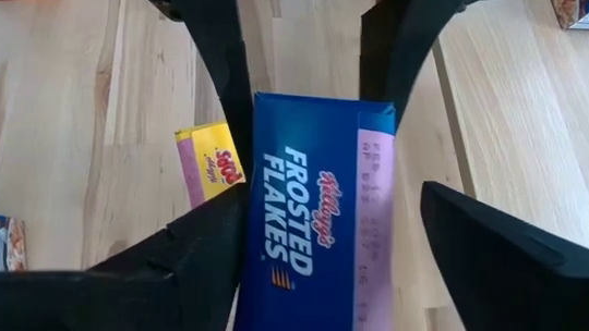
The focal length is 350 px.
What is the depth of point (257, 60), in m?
0.415
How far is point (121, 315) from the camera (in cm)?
4.6
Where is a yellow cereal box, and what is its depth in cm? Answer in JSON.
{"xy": [211, 166], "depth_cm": 23.6}
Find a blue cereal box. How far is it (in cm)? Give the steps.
Position in the image: (317, 272)
Opposite edges: (250, 212), (392, 213)
Size in pixels = sqrt((392 - 250)^2 + (213 - 212)^2) = 142 px
Actual size ≈ 3.7 cm
Depth = focal length * actual size / size in pixels = 350 * 3.7 / 142 = 9.1 cm
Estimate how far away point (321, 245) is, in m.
0.088
